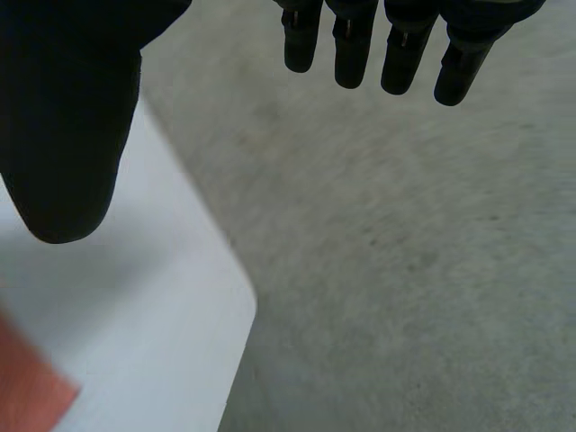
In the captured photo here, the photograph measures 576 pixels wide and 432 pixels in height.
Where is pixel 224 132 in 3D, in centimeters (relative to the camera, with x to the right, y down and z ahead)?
(-9.0, -12.0, 52.8)

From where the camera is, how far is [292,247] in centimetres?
57.0

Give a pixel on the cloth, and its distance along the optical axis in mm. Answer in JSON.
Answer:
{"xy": [26, 391], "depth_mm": 211}

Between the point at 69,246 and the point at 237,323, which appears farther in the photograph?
the point at 237,323

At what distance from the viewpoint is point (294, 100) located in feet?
1.654

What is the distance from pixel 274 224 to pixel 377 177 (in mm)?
173

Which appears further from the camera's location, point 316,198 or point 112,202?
point 316,198

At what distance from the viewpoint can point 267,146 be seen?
0.527 m

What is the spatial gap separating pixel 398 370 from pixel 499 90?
0.471 meters

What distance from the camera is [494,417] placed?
62.3 centimetres

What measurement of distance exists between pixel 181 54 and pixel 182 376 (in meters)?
0.419

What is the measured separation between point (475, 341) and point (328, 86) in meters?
0.474

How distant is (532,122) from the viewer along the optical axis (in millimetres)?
480

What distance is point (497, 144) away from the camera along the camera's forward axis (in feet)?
1.615

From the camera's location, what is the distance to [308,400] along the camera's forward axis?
65.5 centimetres

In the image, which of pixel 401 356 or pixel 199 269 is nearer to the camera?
pixel 199 269

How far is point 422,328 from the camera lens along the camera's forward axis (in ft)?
1.926

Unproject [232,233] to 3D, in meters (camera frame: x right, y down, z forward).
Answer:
(-0.084, 0.033, 0.574)
